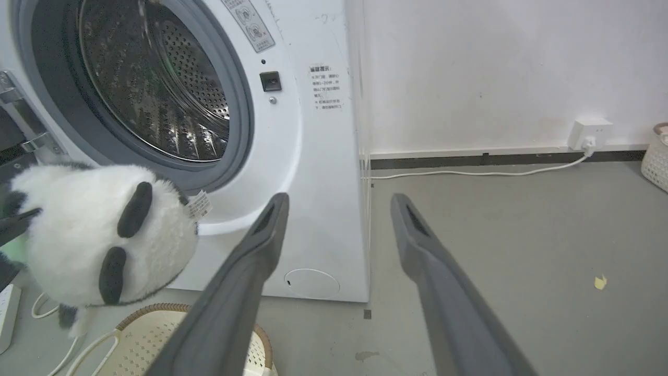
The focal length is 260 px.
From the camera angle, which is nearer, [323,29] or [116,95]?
[323,29]

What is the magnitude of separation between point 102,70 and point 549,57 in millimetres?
1031

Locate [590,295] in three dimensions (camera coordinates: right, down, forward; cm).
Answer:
(53.6, 23.0, 50.1)

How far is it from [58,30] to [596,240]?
44.37 inches

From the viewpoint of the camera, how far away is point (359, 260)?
44.4cm

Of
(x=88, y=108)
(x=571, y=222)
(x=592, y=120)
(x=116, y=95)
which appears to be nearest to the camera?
(x=88, y=108)

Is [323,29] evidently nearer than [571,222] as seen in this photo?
Yes

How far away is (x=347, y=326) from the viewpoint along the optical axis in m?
0.528

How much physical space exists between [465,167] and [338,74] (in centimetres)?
77.3

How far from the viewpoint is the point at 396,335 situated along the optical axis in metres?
0.502

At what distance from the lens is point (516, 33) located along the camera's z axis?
2.116 feet

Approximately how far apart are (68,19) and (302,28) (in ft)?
1.216

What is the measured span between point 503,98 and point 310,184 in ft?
2.337

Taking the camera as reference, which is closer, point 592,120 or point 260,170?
point 260,170

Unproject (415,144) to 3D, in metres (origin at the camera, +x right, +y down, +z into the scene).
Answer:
(0.285, -0.141, 0.878)

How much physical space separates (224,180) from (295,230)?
0.448ft

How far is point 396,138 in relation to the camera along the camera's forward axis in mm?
875

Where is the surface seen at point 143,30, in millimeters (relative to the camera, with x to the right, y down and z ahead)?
(-374, -305, 484)

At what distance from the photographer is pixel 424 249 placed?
0.080 m

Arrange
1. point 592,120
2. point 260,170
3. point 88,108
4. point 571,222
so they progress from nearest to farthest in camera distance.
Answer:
point 260,170
point 88,108
point 571,222
point 592,120

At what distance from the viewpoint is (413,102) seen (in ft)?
2.608

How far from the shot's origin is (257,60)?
285 mm

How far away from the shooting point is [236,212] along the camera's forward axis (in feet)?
1.427
